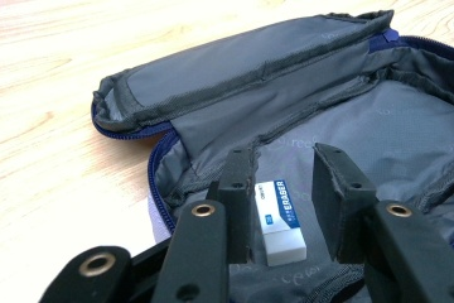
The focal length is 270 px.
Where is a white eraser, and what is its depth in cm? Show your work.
Position in the image: (284, 241)
Endpoints: (272, 182), (288, 263)
Size in the image = √((288 − 272)² + (263 − 182)²) = 83 px
Real size ≈ 3.9 cm
Distance from the camera = focal length × real size / size in the image = 270 × 3.9 / 83 = 12.7 cm
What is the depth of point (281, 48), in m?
0.19
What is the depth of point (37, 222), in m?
0.15
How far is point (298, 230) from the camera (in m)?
0.13
